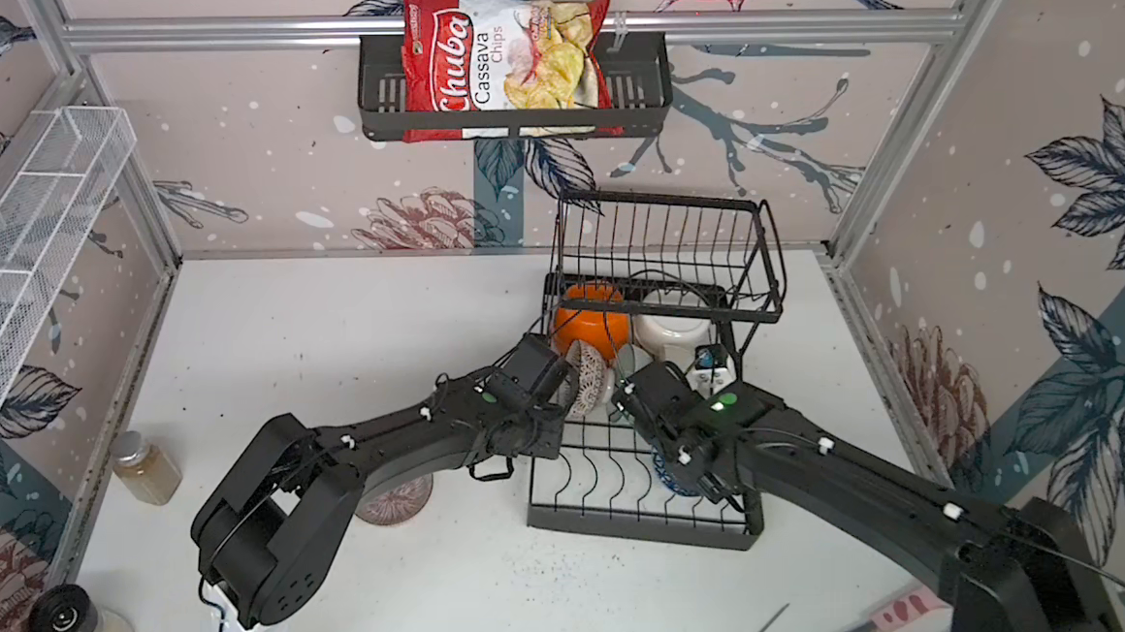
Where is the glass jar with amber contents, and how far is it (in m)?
(143, 467), 0.882 m
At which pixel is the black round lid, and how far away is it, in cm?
(62, 603), 74.2 cm
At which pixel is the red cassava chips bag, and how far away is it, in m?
(458, 51), 0.882 m
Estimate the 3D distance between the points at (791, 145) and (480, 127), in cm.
54.1
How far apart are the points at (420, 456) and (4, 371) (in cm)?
43.6
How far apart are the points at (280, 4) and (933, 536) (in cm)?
91.6
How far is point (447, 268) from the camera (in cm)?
125.8
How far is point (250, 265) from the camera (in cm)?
123.6
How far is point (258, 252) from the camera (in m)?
1.258
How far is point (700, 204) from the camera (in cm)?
94.4
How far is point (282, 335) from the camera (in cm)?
112.4
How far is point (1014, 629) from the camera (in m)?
0.419
